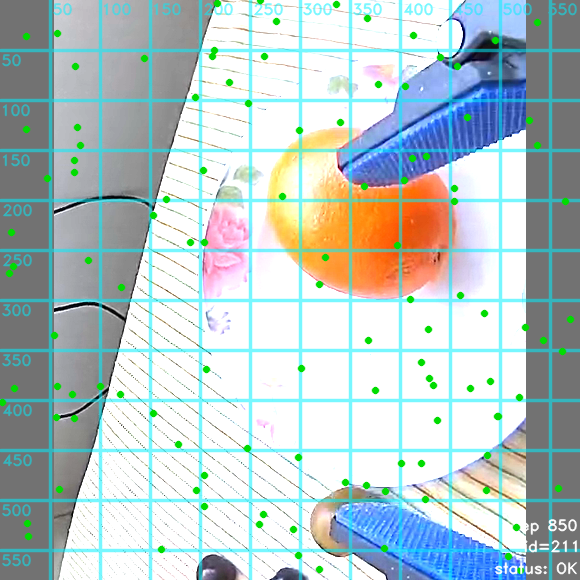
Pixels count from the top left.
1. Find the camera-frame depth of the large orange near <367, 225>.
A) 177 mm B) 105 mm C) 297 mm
A
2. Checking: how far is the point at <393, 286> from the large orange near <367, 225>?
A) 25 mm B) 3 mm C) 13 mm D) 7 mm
A
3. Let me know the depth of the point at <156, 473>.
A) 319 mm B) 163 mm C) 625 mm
A
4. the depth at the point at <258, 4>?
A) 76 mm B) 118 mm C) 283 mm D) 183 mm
C
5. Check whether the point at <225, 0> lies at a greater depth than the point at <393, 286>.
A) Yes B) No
A
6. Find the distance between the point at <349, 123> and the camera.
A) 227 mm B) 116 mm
A
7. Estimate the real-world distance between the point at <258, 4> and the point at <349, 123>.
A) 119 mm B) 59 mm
A
